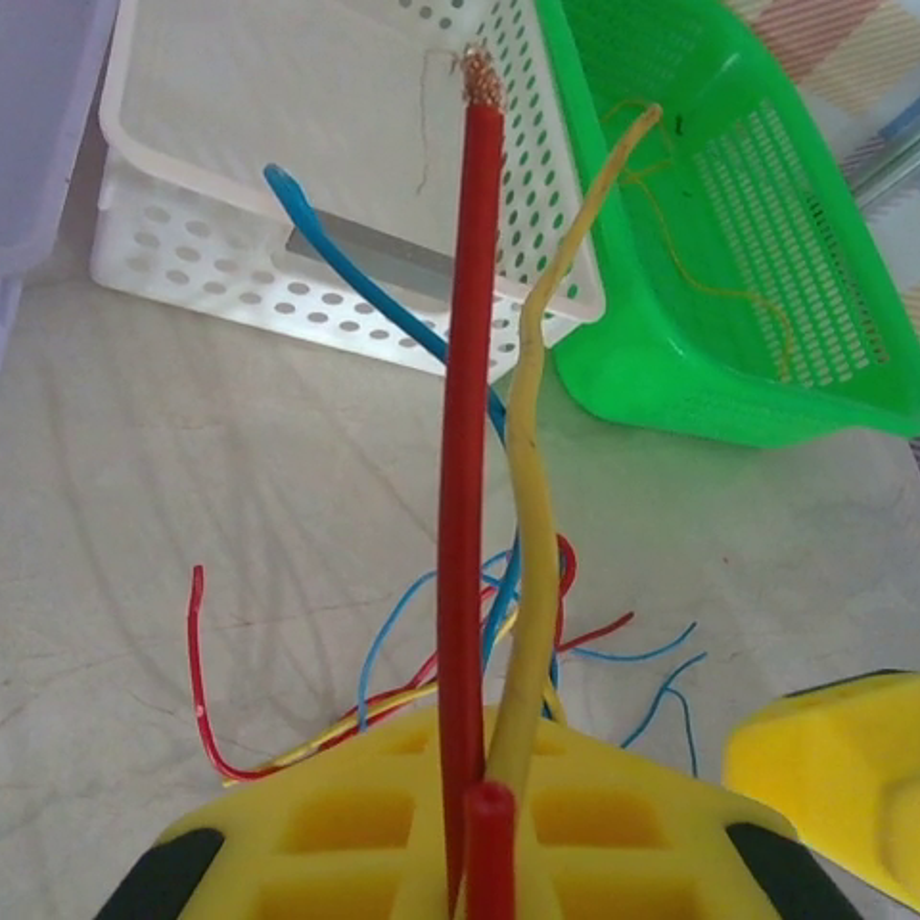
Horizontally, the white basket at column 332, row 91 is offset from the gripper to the left.
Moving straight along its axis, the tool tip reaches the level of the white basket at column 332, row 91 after 41 centimeters.
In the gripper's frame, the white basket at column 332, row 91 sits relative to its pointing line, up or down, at 8 centimeters up.
